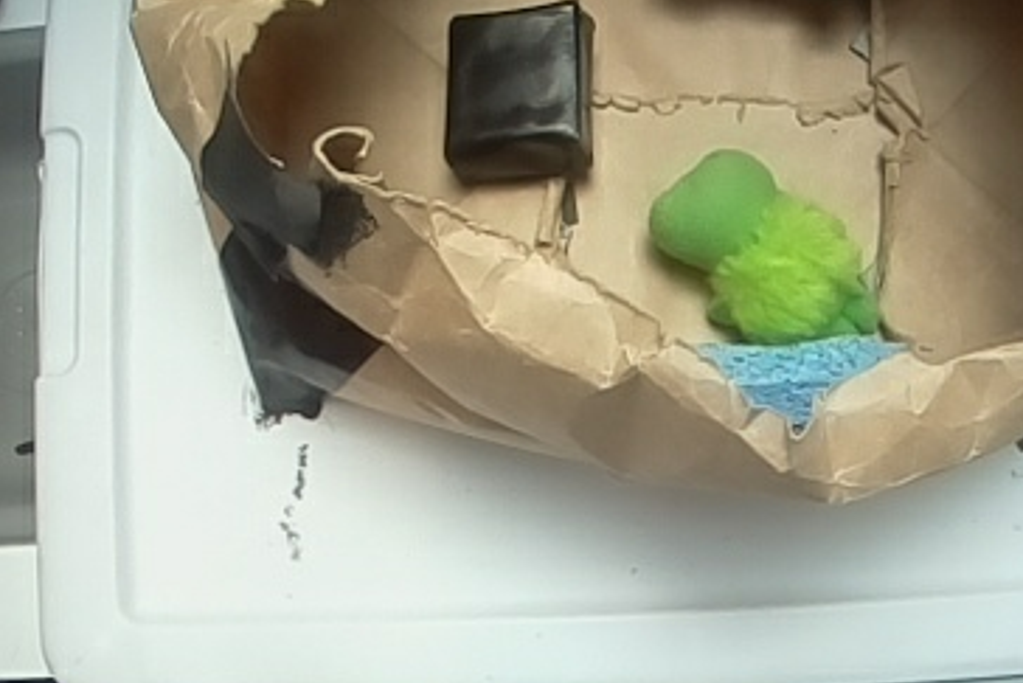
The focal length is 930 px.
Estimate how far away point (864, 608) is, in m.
0.284
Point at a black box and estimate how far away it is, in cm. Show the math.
Location: (521, 82)
Edges: (518, 9), (518, 181)
Size in the image = 181 - 9 = 172 px
Physical size ~ 5.0 cm
Distance from the camera = focal length * physical size / size in the image = 930 * 5.0 / 172 = 27.0 cm
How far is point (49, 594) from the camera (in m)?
0.290
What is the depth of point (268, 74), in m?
0.302
